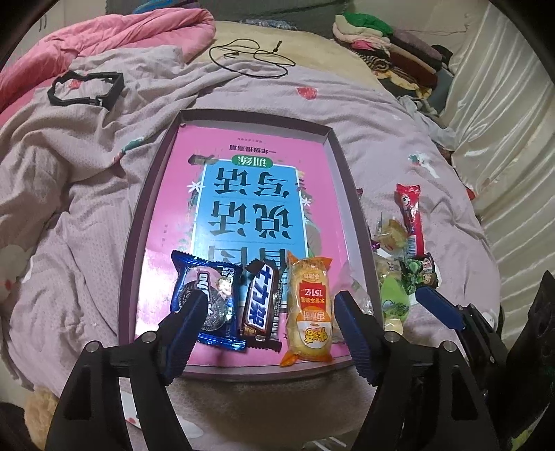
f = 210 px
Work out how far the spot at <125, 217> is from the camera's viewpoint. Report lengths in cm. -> roughly 19.7 centimetres
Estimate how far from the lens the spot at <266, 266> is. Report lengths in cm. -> roughly 18.1 centimetres
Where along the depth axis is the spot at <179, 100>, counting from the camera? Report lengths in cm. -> roughly 26.2 centimetres
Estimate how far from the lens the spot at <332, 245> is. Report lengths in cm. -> roughly 22.7 centimetres
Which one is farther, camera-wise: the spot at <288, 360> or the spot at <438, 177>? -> the spot at <438, 177>
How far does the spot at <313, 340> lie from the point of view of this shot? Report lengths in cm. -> roughly 15.2 centimetres
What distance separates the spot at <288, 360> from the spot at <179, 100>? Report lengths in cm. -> roughly 36.9 centimetres
